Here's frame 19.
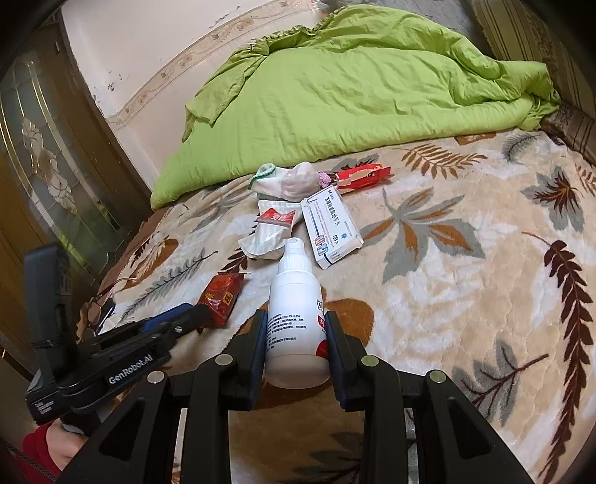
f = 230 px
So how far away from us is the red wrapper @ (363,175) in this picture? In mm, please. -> roughly 282 millimeters
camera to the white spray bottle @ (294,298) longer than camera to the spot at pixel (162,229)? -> no
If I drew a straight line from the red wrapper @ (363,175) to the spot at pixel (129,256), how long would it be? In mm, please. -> roughly 618 millimeters
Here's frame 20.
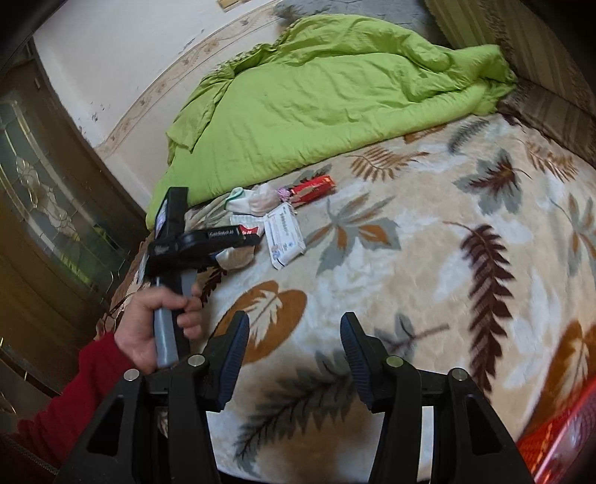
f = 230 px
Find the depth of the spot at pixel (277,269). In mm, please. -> roughly 327 millimeters
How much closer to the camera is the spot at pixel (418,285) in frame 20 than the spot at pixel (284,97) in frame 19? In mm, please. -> 257 millimeters
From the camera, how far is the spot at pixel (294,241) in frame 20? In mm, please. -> roughly 316 millimeters
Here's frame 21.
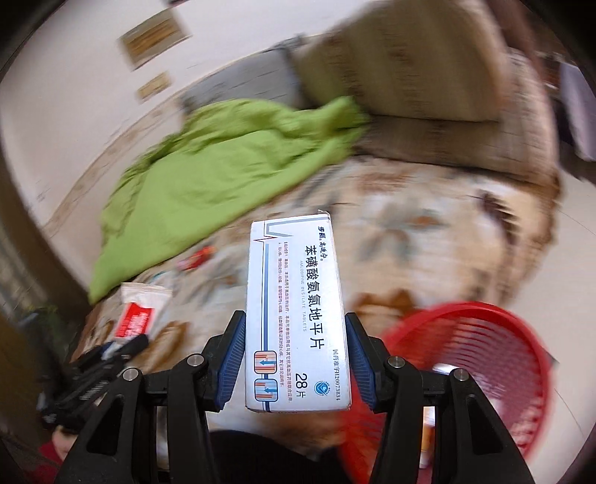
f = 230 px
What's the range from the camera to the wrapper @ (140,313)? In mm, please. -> roughly 228 millimeters
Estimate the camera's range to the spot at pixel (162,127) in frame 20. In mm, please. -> roughly 837 millimeters
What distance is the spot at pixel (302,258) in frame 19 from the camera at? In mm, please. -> roughly 147 millimeters
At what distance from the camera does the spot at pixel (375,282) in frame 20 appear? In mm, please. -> roughly 234 millimeters
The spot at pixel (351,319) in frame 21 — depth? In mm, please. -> roughly 108 millimeters
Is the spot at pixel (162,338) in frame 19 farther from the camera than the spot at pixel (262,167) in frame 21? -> no
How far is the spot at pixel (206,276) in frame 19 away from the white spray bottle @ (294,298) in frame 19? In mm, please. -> roughly 212 millimeters
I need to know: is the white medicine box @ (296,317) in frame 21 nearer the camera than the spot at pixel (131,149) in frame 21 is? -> yes
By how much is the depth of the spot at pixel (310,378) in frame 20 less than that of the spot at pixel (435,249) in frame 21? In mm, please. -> 81 millimeters
